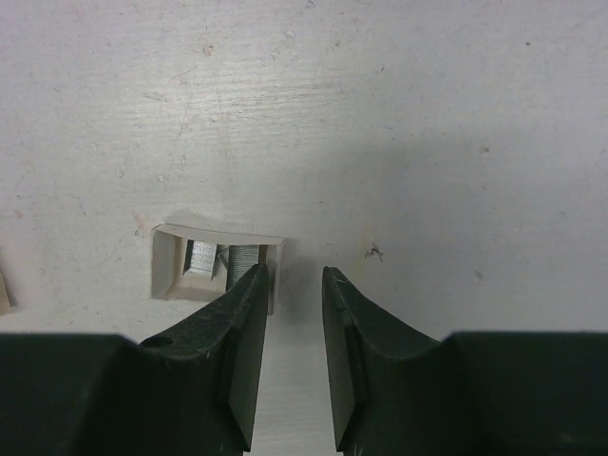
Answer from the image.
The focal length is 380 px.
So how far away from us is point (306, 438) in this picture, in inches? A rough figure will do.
7

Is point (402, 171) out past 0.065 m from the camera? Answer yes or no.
yes

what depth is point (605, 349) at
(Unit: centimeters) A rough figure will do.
3

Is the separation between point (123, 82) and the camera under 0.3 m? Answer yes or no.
yes

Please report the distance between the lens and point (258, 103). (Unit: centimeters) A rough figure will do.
15

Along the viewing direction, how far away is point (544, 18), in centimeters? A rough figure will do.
14

